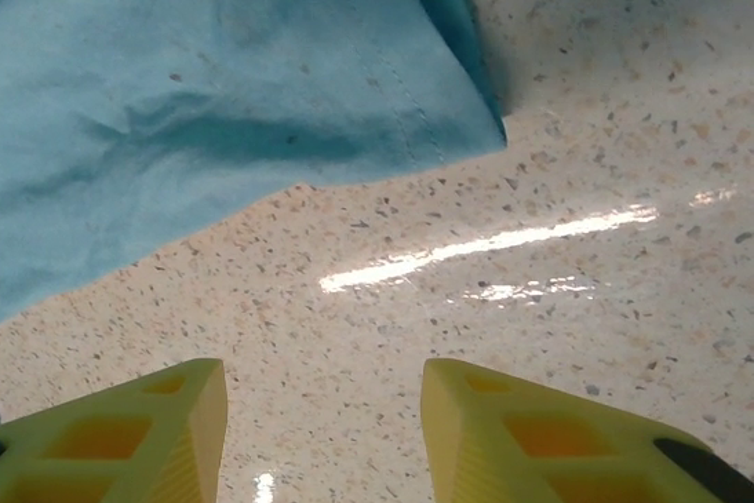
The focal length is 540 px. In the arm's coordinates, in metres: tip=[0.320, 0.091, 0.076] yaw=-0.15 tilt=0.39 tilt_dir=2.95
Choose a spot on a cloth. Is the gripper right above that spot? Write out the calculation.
Cloth: pixel (134, 42)
Spot straight below the gripper: (414, 212)
Gap right in the picture ≈ -0.087 m
Gap up in the picture ≈ 0.042 m
Picture right, in the arm's axes = (cos(yaw), sin(yaw)) = (cos(-0.15), sin(-0.15)) = (0.989, -0.149)
Picture up, in the arm's axes = (-sin(yaw), cos(yaw)) = (0.149, 0.989)
Move = gap right × picture right + gap up × picture up = -0.087 × (0.989, -0.149) + 0.042 × (0.149, 0.989) = (-0.080, 0.055) m
New position = tip + move = (0.320, 0.091) + (-0.080, 0.055) = (0.240, 0.146) m
Length of the move = √((-0.080)² + 0.055²) = 0.097 m
Lined up (within 0.02 m)? 0.097 ≥ 0.02, so no
